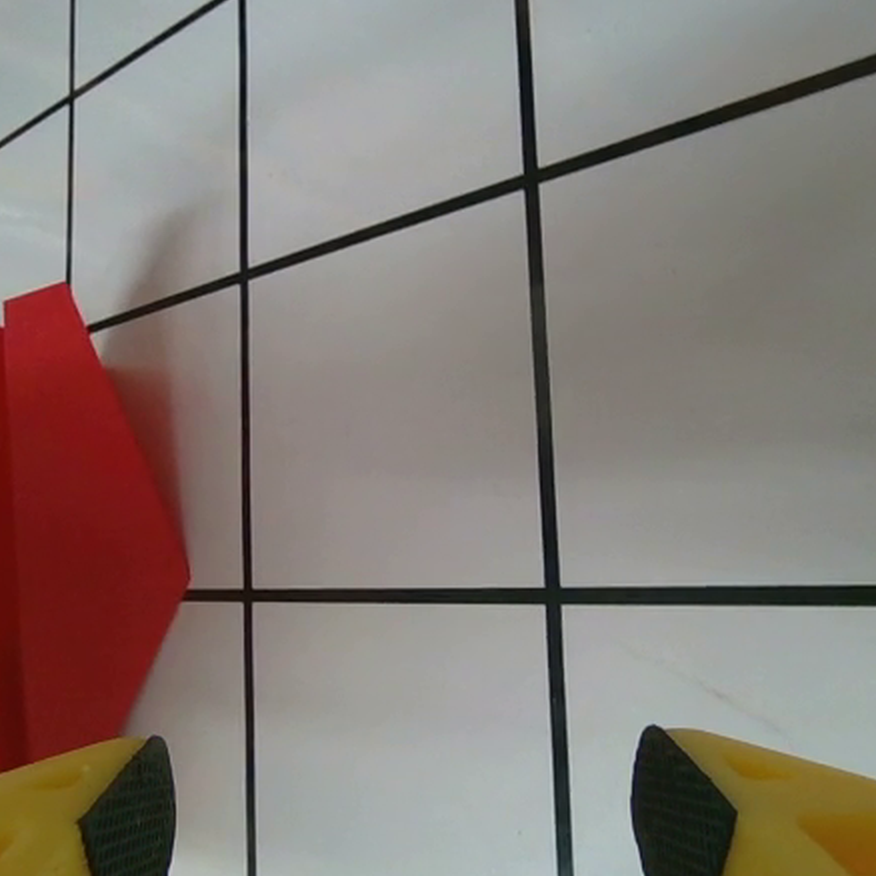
### What's the spacing between the jaw tips and the paper plane located at column 9, row 525? Roughly is fine. Tell me briefly.
The paper plane located at column 9, row 525 is 0.19 m away.

